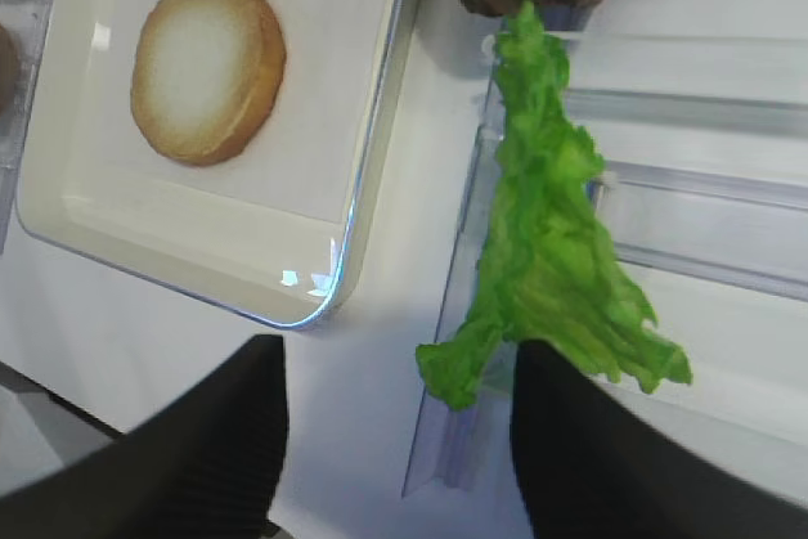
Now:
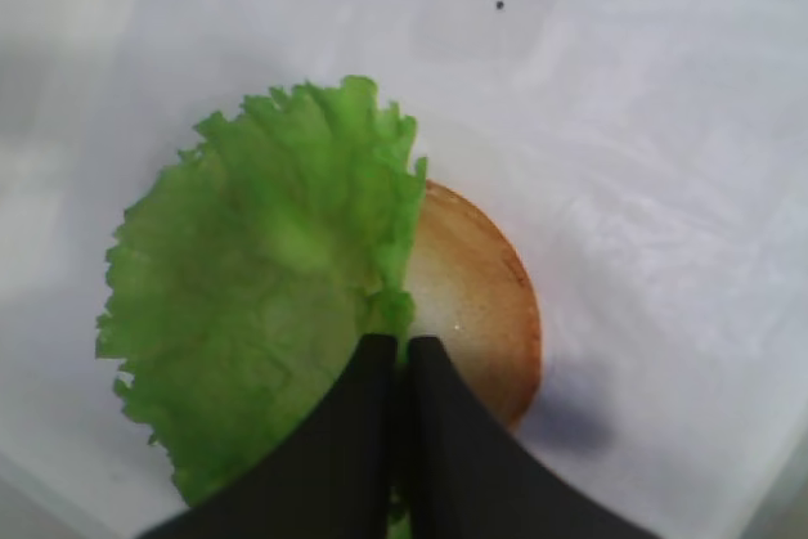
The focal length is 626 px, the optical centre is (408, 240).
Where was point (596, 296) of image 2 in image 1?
[304, 5]
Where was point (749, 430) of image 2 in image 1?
[371, 32]
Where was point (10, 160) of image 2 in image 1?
[82, 68]
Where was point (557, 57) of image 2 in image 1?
out of view
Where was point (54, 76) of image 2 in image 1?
[95, 22]
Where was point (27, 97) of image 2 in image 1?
[85, 34]
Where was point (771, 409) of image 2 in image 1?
[377, 18]
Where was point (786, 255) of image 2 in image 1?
out of view
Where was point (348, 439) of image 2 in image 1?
on the gripper
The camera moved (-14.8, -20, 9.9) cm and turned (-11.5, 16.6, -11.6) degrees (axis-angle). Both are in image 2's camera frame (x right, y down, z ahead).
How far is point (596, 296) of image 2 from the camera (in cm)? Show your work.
Match in image 1: (304, 5)
Lens distortion: small
Without the rotation = (304, 5) rotated by (11.5, -16.6, 11.6) degrees = (156, -224)
Parallax in y = -224 - 296 = -520 px
Pixels from centre = -224 - 240 = -464 px
Depth = (focal length * move down - pixels from centre * move ahead) / parallax = (626 * (-20) - (-464) * 9.9) / (-520) = (-12520 - (-4593.6)) / (-520) = -7926.4 / (-520) = 15.2 cm
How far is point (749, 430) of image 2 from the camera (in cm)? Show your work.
Match in image 1: (371, 32)
Lens distortion: small
Without the rotation = (371, 32) rotated by (11.5, -16.6, 11.6) degrees = (233, -160)
Parallax in y = -160 - 430 = -590 px
Pixels from centre = -160 - 240 = -400 px
Depth = (focal length * move down - pixels from centre * move ahead) / parallax = (626 * (-20) - (-400) * 9.9) / (-590) = (-12520 - (-3960)) / (-590) = -8560 / (-590) = 14.5 cm
